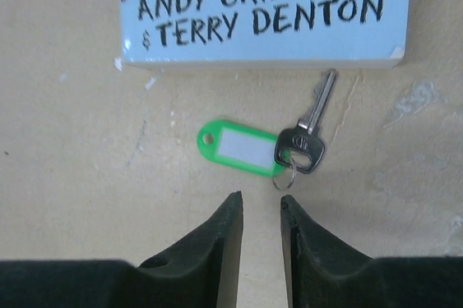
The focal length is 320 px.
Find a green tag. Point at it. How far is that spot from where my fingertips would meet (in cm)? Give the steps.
Where the fingertips would meet: at (257, 202), depth: about 15.0 cm
Green tag: at (244, 148), depth: about 16.8 cm
Forward = object depth - fingertip depth = 16.8 - 15.0 = 1.8 cm
Right of the fingertips: about -0.7 cm
Down from the fingertips: about -2.6 cm
Straight-line distance = sqrt(forward^2 + right^2 + down^2) = sqrt(1.8^2 + (-0.7)^2 + (-2.6)^2) = 3.2 cm
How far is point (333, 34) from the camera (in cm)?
13.4
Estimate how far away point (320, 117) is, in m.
0.161
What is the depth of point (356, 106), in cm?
15.7
